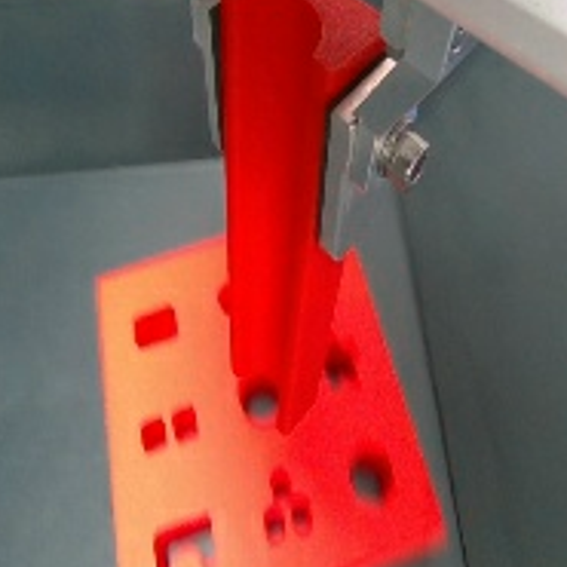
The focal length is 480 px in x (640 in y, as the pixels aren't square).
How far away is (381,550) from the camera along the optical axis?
1.114ft

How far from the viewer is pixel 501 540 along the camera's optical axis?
36.1 centimetres

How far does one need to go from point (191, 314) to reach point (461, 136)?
288 mm

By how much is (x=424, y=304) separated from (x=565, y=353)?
5.07 inches

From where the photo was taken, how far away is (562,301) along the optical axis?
36.5 centimetres

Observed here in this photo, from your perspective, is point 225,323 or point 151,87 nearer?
point 225,323

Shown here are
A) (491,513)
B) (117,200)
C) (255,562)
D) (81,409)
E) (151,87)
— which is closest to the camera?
(255,562)

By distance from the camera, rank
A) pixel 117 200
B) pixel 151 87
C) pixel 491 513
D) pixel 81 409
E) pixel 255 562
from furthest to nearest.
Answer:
pixel 117 200, pixel 151 87, pixel 81 409, pixel 491 513, pixel 255 562

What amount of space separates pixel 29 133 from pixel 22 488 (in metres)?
0.273

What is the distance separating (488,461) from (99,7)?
1.450ft

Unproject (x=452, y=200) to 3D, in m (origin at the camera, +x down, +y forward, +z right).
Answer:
(-0.060, 0.460, 0.161)

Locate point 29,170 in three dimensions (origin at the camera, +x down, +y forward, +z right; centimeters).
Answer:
(-9.6, 52.3, -28.6)

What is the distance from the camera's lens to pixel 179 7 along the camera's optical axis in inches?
16.92

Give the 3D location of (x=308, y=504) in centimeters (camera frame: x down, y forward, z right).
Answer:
(12.1, 35.4, 1.8)

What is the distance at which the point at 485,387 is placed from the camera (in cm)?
39.6

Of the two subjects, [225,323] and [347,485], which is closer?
[347,485]

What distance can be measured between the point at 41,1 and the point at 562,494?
20.32 inches

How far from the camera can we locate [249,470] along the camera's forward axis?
359mm

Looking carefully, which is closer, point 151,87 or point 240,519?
point 240,519

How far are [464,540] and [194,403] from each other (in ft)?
0.743

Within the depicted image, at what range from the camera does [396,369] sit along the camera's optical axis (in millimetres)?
444

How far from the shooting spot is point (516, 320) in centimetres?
38.8

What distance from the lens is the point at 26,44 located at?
436mm
